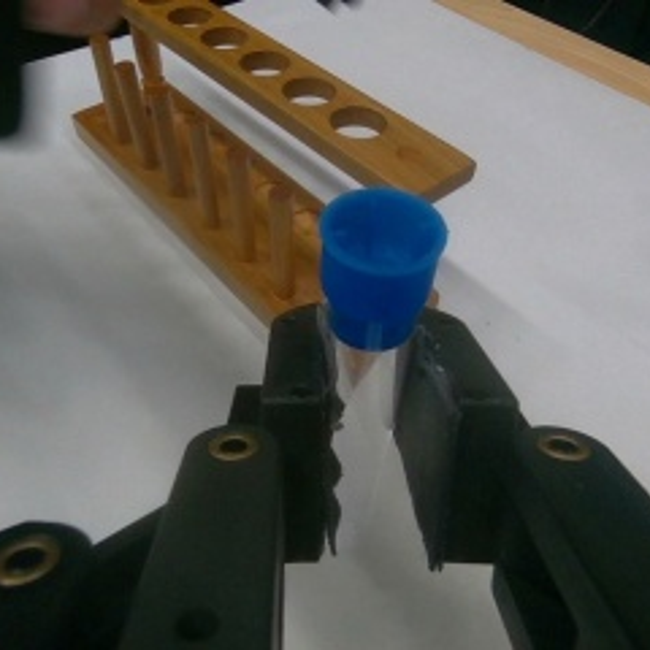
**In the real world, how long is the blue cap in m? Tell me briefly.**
It's 0.020 m long.

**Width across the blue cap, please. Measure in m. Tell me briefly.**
Roughly 0.013 m.

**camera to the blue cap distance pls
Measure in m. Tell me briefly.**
Depth: 0.062 m.

